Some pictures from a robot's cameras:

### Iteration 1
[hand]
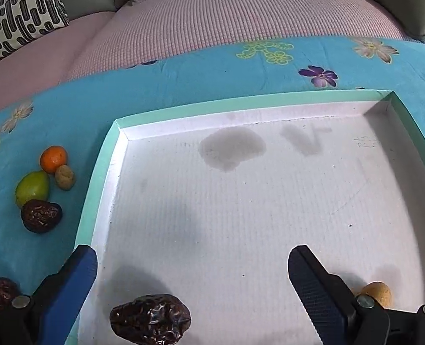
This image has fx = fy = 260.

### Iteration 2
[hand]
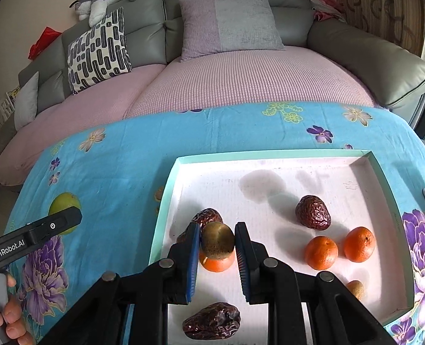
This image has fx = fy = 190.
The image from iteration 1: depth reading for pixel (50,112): 34.4 cm
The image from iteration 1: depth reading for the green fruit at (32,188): 22.9 cm
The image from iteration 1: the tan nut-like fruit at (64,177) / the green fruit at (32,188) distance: 4.1 cm
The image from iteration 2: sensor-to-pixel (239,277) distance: 17.0 cm
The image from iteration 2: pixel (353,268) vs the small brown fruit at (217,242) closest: the small brown fruit at (217,242)
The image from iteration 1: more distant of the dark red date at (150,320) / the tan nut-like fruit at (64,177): the tan nut-like fruit
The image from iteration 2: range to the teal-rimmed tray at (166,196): 22.1 cm
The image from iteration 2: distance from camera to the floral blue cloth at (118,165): 31.4 cm
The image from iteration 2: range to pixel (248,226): 20.4 cm
